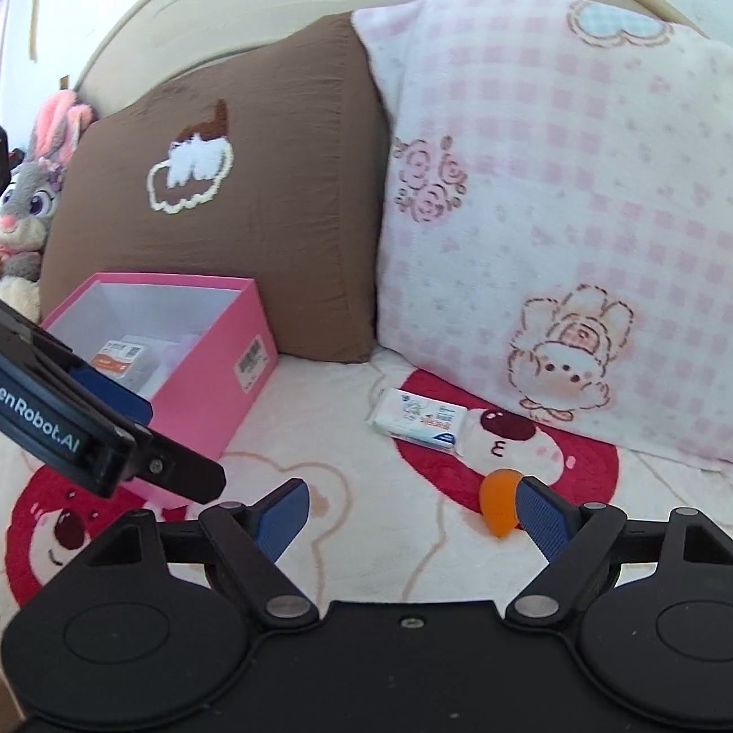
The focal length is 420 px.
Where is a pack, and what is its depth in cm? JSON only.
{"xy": [419, 419], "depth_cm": 37.4}
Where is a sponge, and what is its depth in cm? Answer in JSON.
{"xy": [498, 500], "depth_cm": 30.6}
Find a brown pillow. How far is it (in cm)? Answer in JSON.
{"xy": [235, 186], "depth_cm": 34.8}
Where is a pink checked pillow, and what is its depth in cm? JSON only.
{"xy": [613, 225], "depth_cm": 27.4}
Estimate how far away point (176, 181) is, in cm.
37.0
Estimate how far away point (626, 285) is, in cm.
29.3
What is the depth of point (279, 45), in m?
0.301
